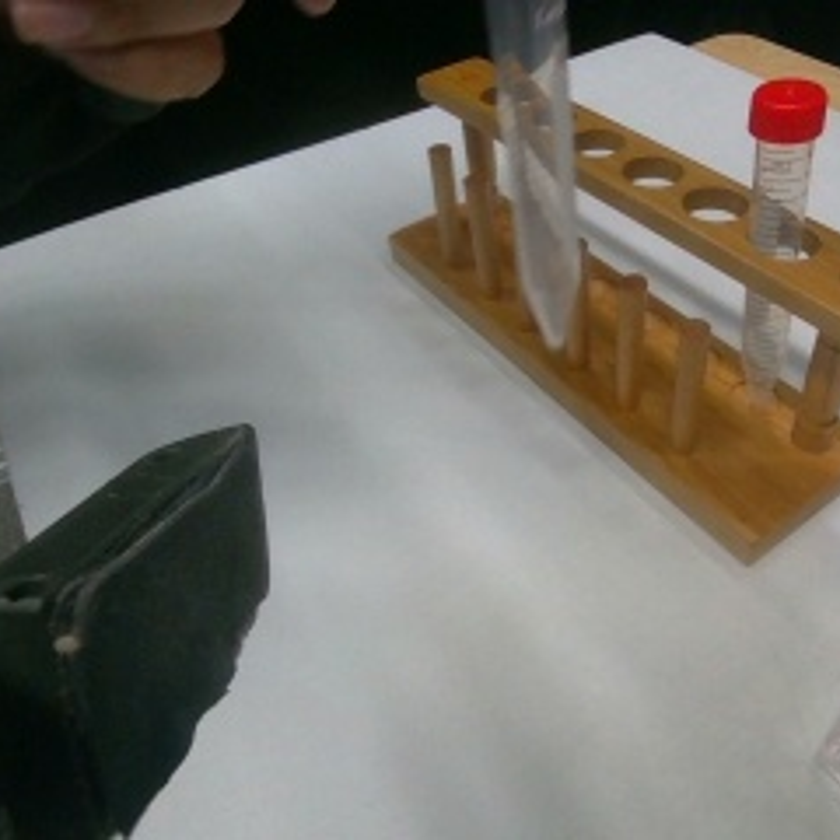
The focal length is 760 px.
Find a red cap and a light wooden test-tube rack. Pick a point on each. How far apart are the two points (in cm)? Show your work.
Red cap: pixel (789, 99), depth ≈ 20.9 cm
Light wooden test-tube rack: pixel (750, 463), depth ≈ 27.1 cm
Difference across the image ≈ 10.4 cm
Depth difference = 27.1 - 20.9 = 6.2 cm
Straight-line distance = sqrt(difference across the image^2 + depth difference^2) = sqrt(10.4^2 + 6.2^2) = 12.1 cm
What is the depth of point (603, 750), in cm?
21.9
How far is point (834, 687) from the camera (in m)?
0.23
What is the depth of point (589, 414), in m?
0.30
